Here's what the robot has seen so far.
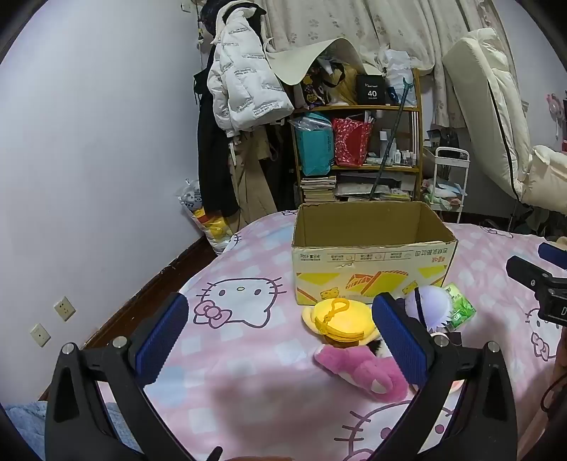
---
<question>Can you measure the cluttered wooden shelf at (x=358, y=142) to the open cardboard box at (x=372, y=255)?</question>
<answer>923 millimetres</answer>
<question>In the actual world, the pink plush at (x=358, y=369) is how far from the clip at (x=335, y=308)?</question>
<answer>98 millimetres</answer>
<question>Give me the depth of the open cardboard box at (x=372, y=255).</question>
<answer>258 millimetres</answer>
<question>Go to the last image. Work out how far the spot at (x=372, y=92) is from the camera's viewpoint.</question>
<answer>850 millimetres</answer>
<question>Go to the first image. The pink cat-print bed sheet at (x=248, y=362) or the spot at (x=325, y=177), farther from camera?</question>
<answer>the spot at (x=325, y=177)</answer>
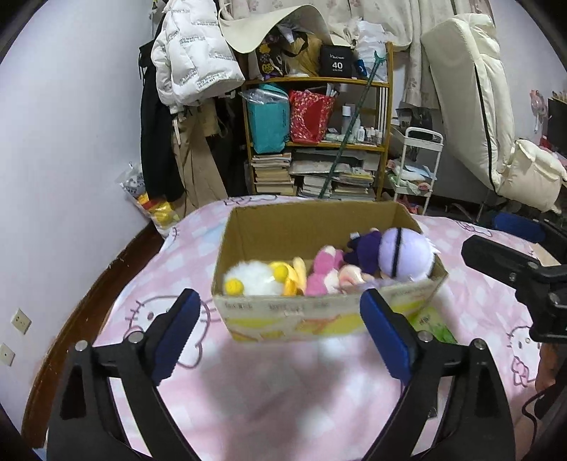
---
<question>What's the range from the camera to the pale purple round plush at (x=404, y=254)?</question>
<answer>202 millimetres</answer>
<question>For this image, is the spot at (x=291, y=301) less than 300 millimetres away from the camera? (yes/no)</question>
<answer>yes</answer>
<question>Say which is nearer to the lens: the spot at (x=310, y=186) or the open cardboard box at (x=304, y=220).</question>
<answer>the open cardboard box at (x=304, y=220)</answer>
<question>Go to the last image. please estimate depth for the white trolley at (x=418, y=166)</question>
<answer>899 millimetres</answer>
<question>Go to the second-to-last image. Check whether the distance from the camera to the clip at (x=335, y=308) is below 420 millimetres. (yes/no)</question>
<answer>yes</answer>
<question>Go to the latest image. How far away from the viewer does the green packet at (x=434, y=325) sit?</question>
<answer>214 millimetres</answer>
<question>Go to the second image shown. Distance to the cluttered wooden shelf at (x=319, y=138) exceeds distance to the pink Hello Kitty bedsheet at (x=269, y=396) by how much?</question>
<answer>765 millimetres</answer>
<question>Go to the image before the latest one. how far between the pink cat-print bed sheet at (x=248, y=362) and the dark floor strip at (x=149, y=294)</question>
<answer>998 millimetres</answer>
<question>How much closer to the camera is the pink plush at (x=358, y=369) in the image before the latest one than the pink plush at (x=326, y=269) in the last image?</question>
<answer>92 millimetres</answer>
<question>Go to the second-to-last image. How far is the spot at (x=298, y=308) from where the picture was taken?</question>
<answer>329 millimetres</answer>
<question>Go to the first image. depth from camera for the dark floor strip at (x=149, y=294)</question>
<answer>986 millimetres</answer>
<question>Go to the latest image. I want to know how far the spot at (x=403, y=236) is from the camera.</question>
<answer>212 millimetres</answer>
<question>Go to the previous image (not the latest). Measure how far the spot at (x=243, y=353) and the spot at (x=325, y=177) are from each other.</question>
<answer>1024 millimetres</answer>
